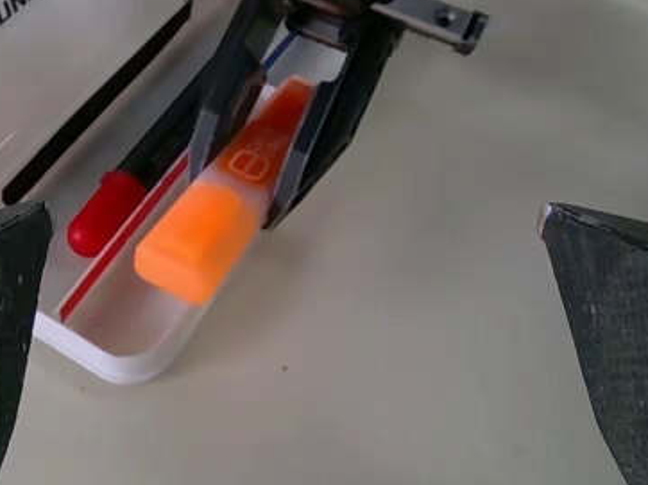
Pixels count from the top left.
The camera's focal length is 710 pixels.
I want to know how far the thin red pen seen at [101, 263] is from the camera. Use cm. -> It's about 23.6 cm away.
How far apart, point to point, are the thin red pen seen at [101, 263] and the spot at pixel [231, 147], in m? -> approx 0.060 m
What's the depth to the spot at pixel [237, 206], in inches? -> The spot at pixel [237, 206] sits about 8.6 in away.
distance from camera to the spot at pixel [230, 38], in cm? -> The spot at pixel [230, 38] sits about 23.5 cm away.
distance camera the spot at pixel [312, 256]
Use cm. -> Looks like 27.2 cm.
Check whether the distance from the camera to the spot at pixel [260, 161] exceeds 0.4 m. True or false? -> False.
